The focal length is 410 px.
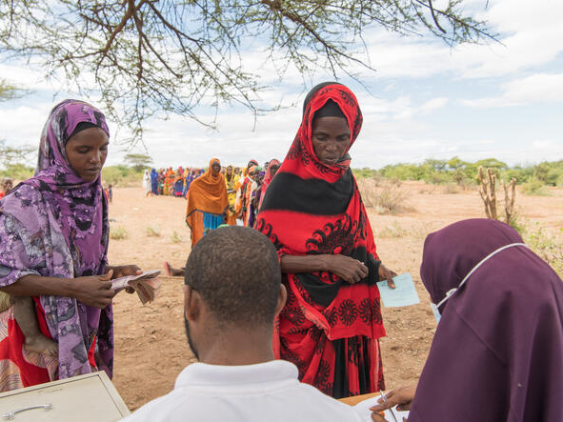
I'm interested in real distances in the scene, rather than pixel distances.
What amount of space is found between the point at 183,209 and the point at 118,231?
10.4 metres

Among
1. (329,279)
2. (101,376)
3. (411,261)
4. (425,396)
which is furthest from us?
(411,261)

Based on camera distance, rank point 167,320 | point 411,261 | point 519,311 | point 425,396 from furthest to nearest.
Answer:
point 411,261 → point 167,320 → point 425,396 → point 519,311

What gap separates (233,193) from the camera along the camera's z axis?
1151 cm

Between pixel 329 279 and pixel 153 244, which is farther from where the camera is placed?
pixel 153 244

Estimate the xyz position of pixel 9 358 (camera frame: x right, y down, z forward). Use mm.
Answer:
(-1349, 731, 1987)

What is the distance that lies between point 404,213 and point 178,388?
60.2ft

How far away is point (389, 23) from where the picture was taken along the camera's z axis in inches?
151

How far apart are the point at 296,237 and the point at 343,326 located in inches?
22.4

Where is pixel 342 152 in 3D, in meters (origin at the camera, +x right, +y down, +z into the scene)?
(0.35, -0.34, 2.37)

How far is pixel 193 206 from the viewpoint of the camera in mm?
8776

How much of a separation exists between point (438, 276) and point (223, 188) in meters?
8.36

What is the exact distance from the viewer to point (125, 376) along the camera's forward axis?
399 centimetres

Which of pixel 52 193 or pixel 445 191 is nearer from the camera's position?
pixel 52 193

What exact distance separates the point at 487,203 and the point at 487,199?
8 cm

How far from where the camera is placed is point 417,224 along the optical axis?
48.1 feet

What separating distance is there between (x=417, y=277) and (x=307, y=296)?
5.85 metres

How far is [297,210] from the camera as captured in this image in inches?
93.6

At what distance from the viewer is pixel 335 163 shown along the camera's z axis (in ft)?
7.88

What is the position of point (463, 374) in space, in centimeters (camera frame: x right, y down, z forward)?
(47, 43, 107)

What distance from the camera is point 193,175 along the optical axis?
28.5m

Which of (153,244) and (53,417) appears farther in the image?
(153,244)

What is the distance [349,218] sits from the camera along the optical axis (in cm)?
246
